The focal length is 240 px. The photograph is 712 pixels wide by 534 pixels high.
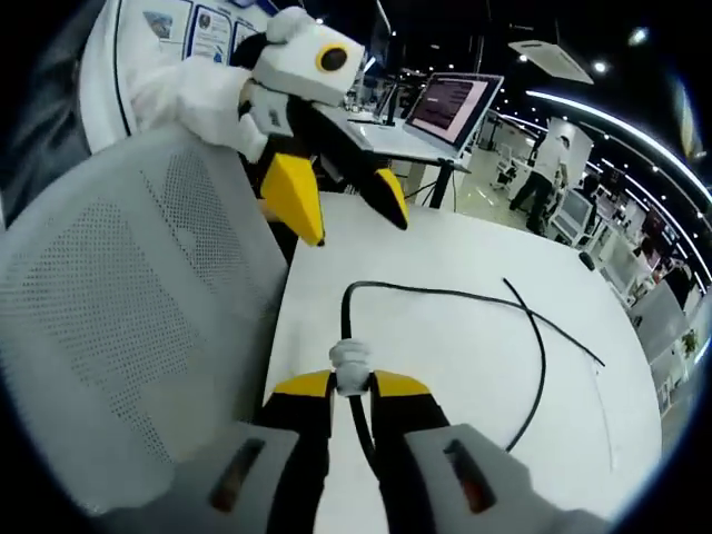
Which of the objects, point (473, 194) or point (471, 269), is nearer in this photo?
point (471, 269)

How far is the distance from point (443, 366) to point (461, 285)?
163mm

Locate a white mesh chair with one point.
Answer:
(135, 313)

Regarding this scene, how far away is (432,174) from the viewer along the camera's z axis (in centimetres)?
175.7

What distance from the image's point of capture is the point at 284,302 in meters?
0.288

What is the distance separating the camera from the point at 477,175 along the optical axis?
151.09 inches

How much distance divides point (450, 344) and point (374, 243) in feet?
0.716

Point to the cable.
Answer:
[445, 292]

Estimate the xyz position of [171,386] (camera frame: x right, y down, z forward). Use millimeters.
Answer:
(-159, 102, 137)

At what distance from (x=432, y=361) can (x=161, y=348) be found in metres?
0.285

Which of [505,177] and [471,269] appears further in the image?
[505,177]

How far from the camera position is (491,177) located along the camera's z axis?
369.1cm

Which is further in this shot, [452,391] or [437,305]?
[437,305]

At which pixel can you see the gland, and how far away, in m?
(347, 361), 0.120 m

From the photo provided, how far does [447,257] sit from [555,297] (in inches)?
11.81

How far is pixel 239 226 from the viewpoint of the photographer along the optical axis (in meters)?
0.250

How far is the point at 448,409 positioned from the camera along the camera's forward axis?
0.211 metres

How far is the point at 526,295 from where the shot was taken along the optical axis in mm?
379

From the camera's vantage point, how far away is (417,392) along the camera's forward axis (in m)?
0.089

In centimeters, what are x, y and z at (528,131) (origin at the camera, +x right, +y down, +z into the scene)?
(362.8, -287.4, 327.1)
